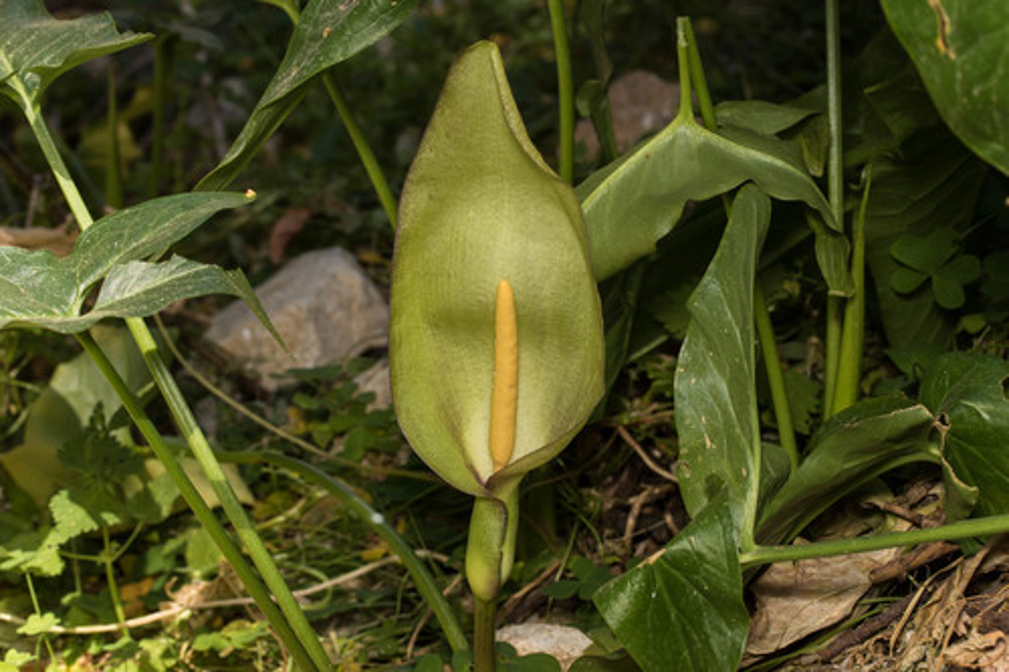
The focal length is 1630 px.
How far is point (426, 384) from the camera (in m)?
0.55
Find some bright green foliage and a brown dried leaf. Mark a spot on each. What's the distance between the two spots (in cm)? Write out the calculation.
Bright green foliage: pixel (721, 372), depth ~ 55.1 cm
Brown dried leaf: pixel (808, 596), depth ~ 60.5 cm
Gap in the image plane ~ 9.3 cm
Depth gap = 60.5 - 55.1 = 5.4 cm
Total distance = sqrt(gap in the image plane**2 + depth gap**2) = sqrt(9.3**2 + 5.4**2) = 10.8 cm
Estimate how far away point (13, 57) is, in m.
0.59
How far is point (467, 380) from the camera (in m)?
0.55
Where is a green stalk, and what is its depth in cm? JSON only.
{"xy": [190, 424], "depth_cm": 56.1}
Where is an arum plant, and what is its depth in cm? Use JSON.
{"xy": [493, 315], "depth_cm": 54.2}
